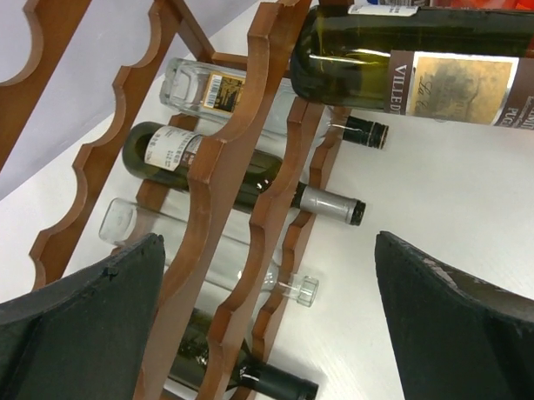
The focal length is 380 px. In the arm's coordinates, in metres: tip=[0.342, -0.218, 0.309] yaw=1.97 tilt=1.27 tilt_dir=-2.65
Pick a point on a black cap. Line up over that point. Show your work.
Black cap: at (365, 132)
Going straight down, the gripper lands at: (348, 302)
Offset right in the picture ~ 0.038 m
Offset up in the picture ~ 0.176 m
Picture right, in the arm's axes = (cos(yaw), sin(yaw)) = (cos(1.97), sin(1.97)) = (-0.389, 0.921)
Picture up, in the arm's axes = (-sin(yaw), cos(yaw)) = (-0.921, -0.389)
Move = offset right * picture right + offset up * picture up = 0.038 * (-0.389, 0.921) + 0.176 * (-0.921, -0.389) = (-0.177, -0.033) m
Target = tip + move = (0.342, -0.218) + (-0.177, -0.033) = (0.165, -0.251) m
Length of the move = sqrt((-0.177)**2 + (-0.033)**2) = 0.180 m
Lined up before the move (within 0.02 m)? 0.180 >= 0.02, so no
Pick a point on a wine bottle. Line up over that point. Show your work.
Wine bottle: at (201, 86)
Going straight down, the gripper lands at: (348, 302)
Offset right in the picture ~ -0.146 m
Offset up in the picture ~ 0.248 m
Picture right, in the arm's axes = (cos(yaw), sin(yaw)) = (cos(1.97), sin(1.97)) = (-0.389, 0.921)
Picture up, in the arm's axes = (-sin(yaw), cos(yaw)) = (-0.921, -0.389)
Move = offset right * picture right + offset up * picture up = -0.146 * (-0.389, 0.921) + 0.248 * (-0.921, -0.389) = (-0.172, -0.231) m
Target = tip + move = (0.342, -0.218) + (-0.172, -0.231) = (0.170, -0.449) m
Length of the move = sqrt((-0.172)**2 + (-0.231)**2) = 0.288 m
Lined up before the move (within 0.02 m)? 0.288 >= 0.02, so no
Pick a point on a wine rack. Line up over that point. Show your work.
Wine rack: at (2, 103)
Going straight down, the gripper lands at: (348, 302)
Offset right in the picture ~ -0.222 m
Offset up in the picture ~ 0.132 m
Picture right, in the arm's axes = (cos(yaw), sin(yaw)) = (cos(1.97), sin(1.97)) = (-0.389, 0.921)
Picture up, in the arm's axes = (-sin(yaw), cos(yaw)) = (-0.921, -0.389)
Move = offset right * picture right + offset up * picture up = -0.222 * (-0.389, 0.921) + 0.132 * (-0.921, -0.389) = (-0.035, -0.256) m
Target = tip + move = (0.342, -0.218) + (-0.035, -0.256) = (0.307, -0.474) m
Length of the move = sqrt((-0.035)**2 + (-0.256)**2) = 0.258 m
Lined up before the move (within 0.02 m)? 0.258 >= 0.02, so no
